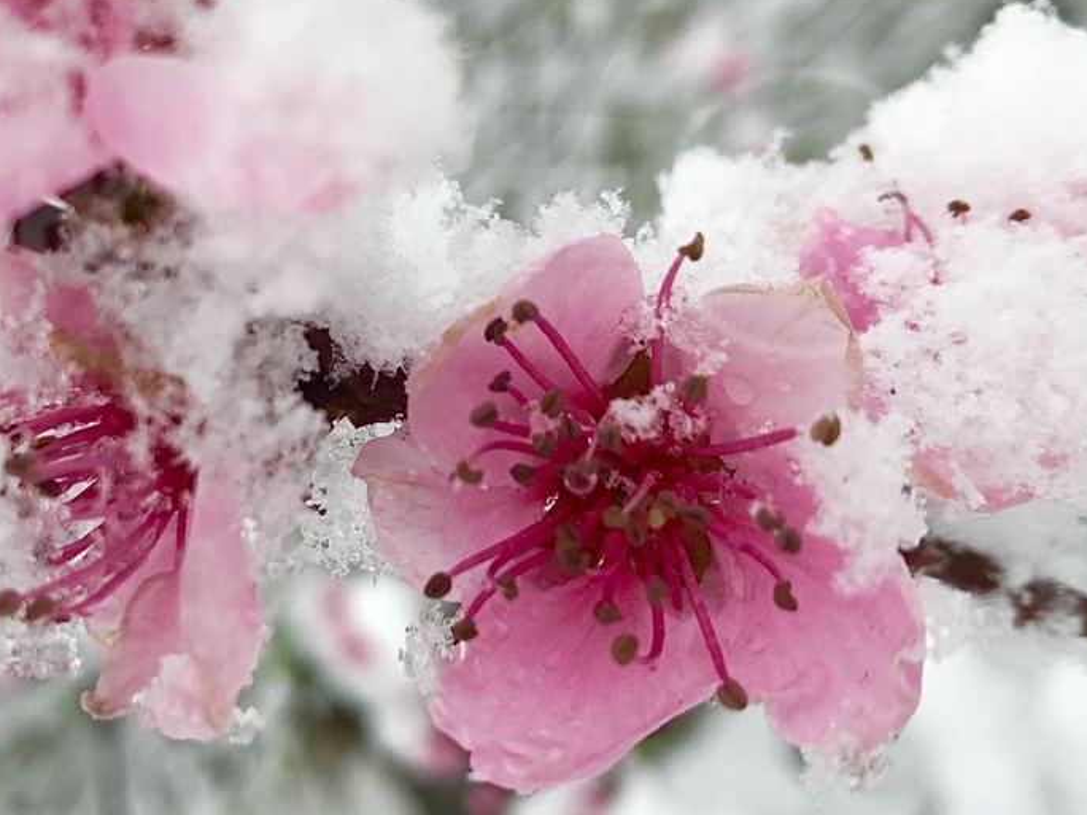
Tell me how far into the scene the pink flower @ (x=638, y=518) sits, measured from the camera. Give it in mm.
The pink flower @ (x=638, y=518) sits about 93 mm away.
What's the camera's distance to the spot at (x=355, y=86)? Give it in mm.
69 mm or so.
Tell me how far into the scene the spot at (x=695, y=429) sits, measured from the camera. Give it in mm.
Its depth is about 93 mm.
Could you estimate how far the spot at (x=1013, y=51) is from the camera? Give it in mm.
Depth: 110 mm.
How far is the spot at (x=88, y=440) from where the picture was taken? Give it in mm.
Approximately 90 mm.
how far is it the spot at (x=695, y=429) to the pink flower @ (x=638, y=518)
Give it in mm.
Around 6 mm.
